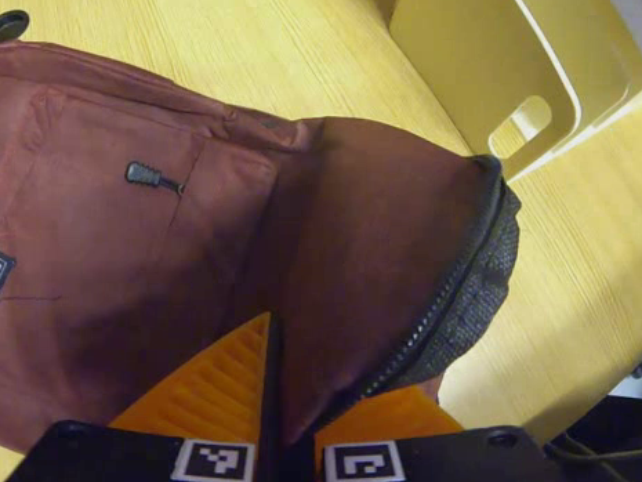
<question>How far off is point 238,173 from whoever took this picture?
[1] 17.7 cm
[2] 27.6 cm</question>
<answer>[2] 27.6 cm</answer>
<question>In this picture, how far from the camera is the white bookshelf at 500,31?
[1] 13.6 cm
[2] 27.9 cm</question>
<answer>[2] 27.9 cm</answer>
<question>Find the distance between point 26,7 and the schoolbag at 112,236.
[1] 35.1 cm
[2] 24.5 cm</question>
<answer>[1] 35.1 cm</answer>
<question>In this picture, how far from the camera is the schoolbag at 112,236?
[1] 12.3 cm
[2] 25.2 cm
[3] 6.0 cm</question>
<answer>[2] 25.2 cm</answer>
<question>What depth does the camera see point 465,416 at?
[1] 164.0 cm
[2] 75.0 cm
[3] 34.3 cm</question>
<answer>[3] 34.3 cm</answer>
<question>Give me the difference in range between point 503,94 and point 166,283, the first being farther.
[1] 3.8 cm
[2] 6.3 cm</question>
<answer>[2] 6.3 cm</answer>
